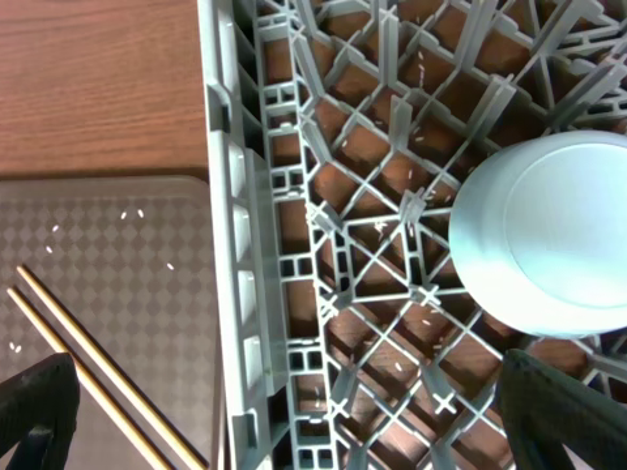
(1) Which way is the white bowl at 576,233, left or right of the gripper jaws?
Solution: right
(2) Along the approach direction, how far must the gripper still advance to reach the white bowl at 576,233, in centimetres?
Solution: around 11.3 cm
